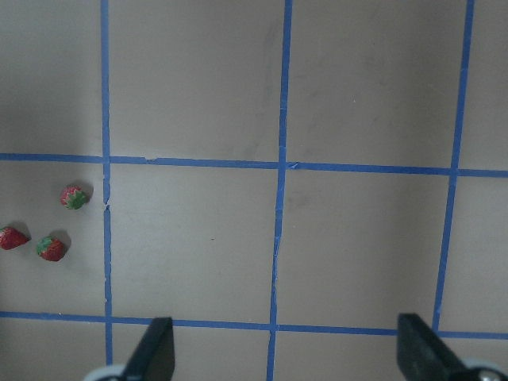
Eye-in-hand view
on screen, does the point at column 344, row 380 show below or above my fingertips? Below.
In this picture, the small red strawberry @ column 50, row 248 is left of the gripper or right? Left.
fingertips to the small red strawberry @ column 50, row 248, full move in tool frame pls Left: 29.5 cm, down: 5.5 cm and forward: 33.4 cm.
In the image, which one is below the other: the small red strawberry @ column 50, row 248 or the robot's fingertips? The robot's fingertips.
